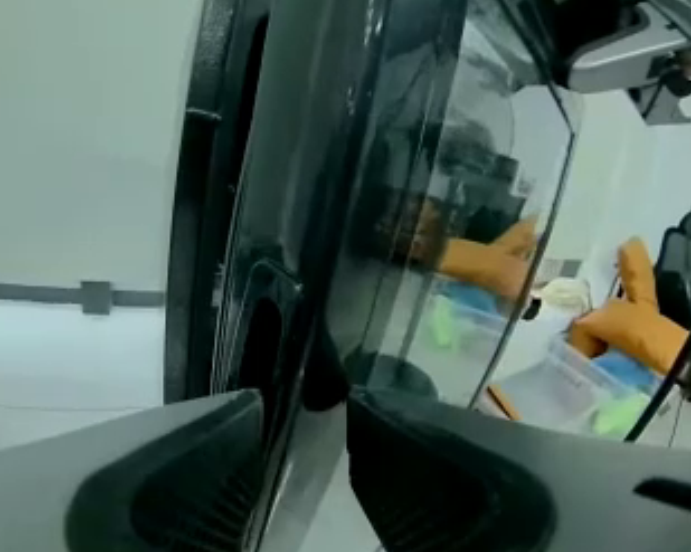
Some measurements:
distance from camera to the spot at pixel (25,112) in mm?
469 mm
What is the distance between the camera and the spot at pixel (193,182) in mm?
202 mm
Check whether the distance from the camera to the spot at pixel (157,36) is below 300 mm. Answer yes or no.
no
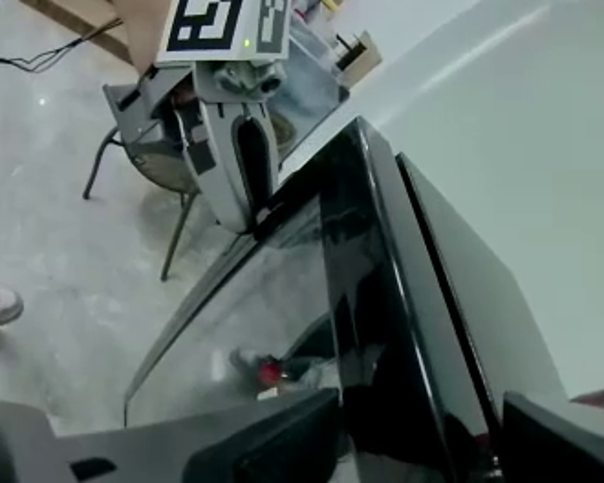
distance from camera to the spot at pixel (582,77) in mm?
506 mm
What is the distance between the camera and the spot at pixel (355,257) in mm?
135 mm
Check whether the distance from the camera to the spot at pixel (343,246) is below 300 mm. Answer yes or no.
yes
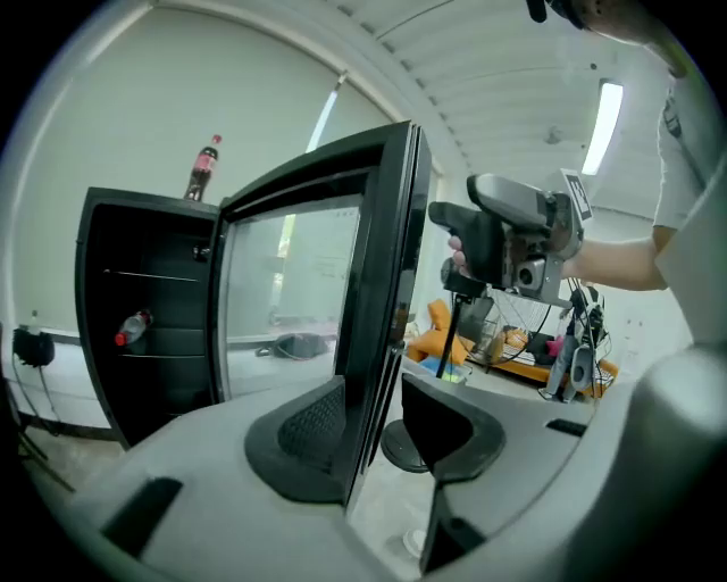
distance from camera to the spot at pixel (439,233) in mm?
2107 mm
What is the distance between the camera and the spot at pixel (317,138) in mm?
889 mm
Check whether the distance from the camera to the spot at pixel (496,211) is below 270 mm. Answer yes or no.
yes
